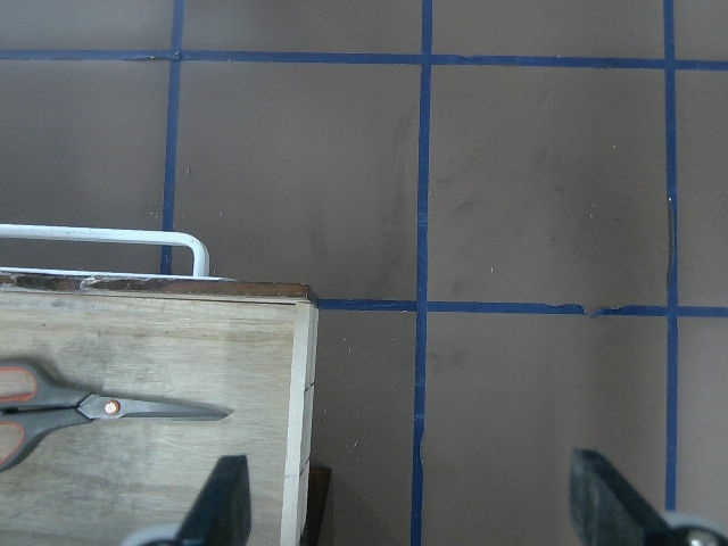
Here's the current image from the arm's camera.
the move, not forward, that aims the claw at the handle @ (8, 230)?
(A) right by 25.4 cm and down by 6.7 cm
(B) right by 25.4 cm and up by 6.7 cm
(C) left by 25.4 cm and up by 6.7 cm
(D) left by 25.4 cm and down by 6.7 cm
C
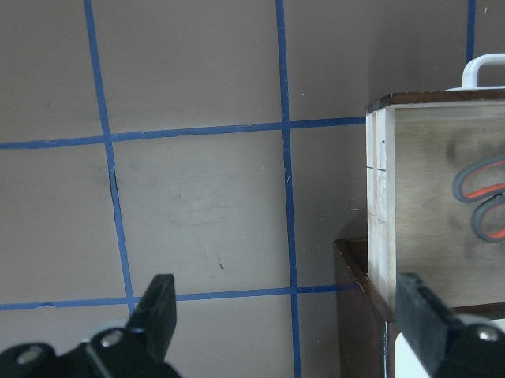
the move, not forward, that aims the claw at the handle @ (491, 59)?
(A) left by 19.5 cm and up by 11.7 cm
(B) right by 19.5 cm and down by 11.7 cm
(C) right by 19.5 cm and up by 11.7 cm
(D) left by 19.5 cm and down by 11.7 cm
C
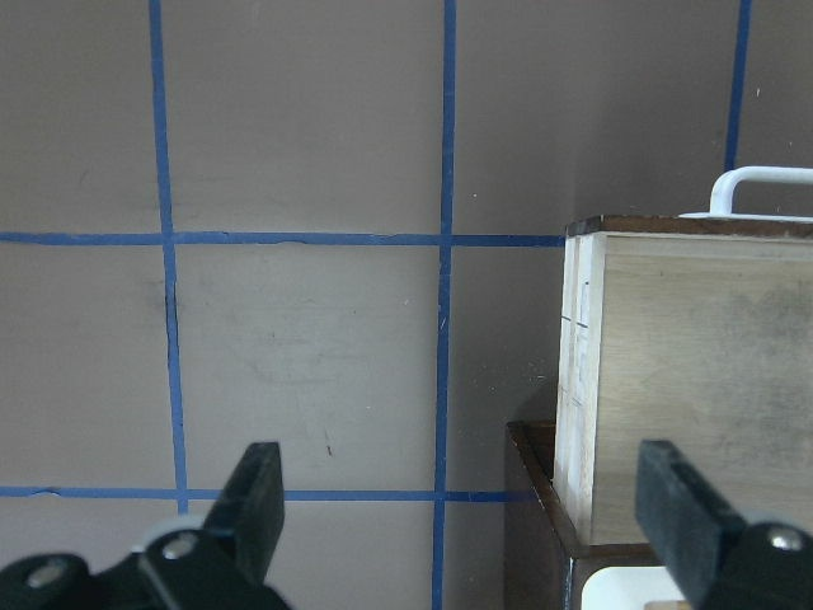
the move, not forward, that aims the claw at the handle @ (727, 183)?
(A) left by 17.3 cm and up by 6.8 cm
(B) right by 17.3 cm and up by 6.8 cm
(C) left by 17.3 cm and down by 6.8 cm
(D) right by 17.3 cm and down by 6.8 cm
B
